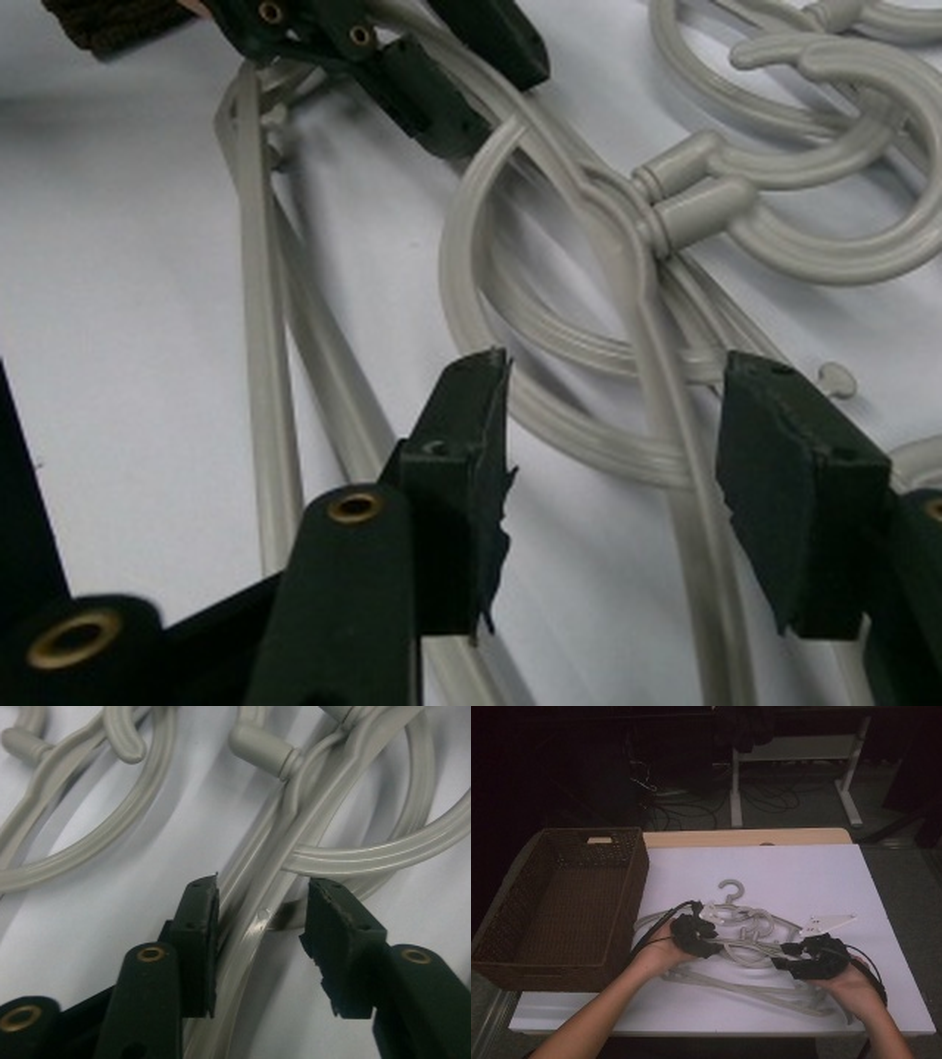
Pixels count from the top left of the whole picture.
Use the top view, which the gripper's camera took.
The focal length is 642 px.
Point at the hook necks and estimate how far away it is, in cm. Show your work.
Position in the image: (693, 192)
Endpoints: (650, 238), (752, 186)
Size in pixels = √((752 − 650)² + (238 − 186)²) = 114 px
Physical size ≈ 3.0 cm
Depth = focal length × physical size / size in pixels = 642 × 3.0 / 114 = 16.9 cm
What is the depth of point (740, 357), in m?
0.101
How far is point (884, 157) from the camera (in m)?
0.206
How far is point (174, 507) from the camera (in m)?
0.177
